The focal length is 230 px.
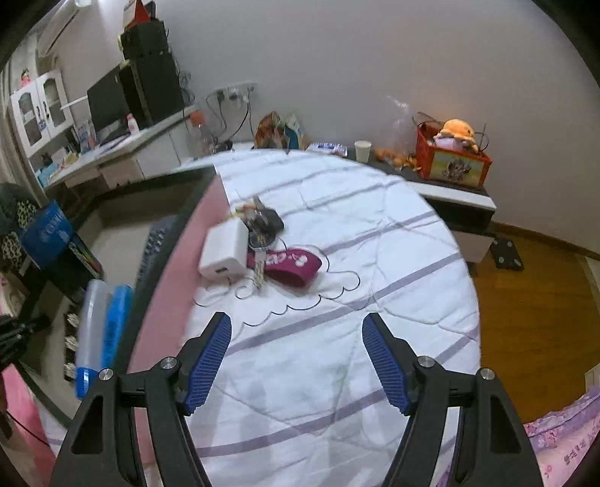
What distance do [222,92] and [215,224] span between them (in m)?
1.113

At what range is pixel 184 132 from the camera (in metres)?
1.001

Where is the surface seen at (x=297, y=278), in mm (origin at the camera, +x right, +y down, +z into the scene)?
(-2, 26, 172)

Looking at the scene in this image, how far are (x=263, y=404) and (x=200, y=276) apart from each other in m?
0.125

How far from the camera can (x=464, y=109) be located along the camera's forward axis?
0.746 metres

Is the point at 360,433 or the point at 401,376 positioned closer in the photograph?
the point at 401,376

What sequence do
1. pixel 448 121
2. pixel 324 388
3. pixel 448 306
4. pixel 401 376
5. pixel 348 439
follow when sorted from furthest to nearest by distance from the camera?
pixel 448 121, pixel 448 306, pixel 324 388, pixel 348 439, pixel 401 376

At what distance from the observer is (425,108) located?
823 mm

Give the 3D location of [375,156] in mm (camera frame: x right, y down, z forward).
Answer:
(348, -405, 991)

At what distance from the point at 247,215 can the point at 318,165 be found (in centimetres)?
14.1

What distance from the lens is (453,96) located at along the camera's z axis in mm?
729

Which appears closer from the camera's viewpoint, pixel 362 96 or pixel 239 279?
pixel 239 279

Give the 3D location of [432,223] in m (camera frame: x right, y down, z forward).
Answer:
(0.140, -0.023, 0.219)

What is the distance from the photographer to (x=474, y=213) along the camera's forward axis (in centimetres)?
78.9

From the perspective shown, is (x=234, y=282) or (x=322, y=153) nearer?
(x=234, y=282)

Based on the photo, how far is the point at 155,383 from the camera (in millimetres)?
57

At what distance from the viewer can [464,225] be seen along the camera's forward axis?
0.835 meters

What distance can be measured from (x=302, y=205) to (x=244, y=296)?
0.124 m

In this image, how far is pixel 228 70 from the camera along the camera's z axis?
889 mm

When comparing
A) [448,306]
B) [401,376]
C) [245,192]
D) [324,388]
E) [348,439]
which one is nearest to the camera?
[401,376]

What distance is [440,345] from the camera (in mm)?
132

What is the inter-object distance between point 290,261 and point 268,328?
0.054 meters

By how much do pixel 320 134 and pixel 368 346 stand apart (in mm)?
1124
